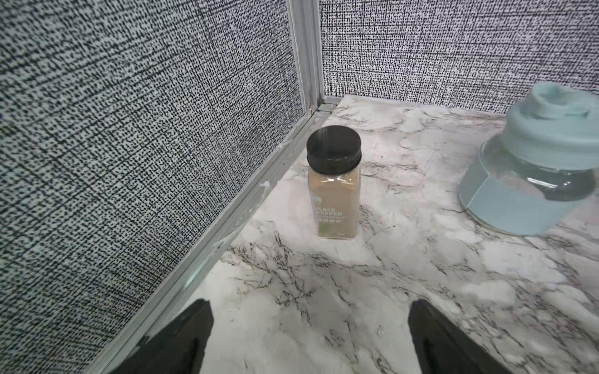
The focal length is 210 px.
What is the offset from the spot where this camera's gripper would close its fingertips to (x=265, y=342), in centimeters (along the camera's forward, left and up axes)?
(8.0, 3.4, -6.9)

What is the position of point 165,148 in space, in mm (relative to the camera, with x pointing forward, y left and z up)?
(240, 161, 45)

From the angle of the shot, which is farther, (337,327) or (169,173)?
(169,173)

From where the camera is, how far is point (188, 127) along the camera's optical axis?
257mm

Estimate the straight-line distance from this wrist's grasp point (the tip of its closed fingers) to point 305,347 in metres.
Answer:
0.102

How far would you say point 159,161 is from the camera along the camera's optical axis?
0.779 ft

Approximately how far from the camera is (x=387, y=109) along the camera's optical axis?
369mm

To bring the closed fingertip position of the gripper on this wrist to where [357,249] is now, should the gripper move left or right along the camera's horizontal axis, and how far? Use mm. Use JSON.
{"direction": "right", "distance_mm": 53}

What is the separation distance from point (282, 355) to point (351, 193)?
0.135 metres

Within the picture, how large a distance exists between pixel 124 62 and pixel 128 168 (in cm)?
9.2

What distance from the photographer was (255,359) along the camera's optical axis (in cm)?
16.9

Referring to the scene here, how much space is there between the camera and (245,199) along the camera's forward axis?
31.2 centimetres

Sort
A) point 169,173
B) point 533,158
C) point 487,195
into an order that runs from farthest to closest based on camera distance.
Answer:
point 169,173 > point 487,195 > point 533,158

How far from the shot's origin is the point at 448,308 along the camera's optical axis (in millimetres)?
174

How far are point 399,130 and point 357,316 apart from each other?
0.861 ft

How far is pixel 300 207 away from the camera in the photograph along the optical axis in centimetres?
25.9

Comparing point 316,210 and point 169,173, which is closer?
point 316,210

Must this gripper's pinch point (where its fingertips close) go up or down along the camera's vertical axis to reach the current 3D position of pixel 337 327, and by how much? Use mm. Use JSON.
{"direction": "down", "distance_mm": 57}

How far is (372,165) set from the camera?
288mm

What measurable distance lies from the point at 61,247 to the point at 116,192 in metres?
0.057

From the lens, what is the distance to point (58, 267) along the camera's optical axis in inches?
7.22

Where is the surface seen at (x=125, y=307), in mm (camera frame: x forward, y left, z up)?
(244, 211, -127)

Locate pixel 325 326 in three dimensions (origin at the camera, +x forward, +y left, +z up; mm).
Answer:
(177, -17, -108)

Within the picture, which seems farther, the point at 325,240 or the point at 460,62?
the point at 460,62

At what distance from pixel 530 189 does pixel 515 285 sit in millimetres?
78

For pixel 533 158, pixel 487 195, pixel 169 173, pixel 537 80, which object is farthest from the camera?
pixel 537 80

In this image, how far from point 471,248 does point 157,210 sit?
34.2 centimetres
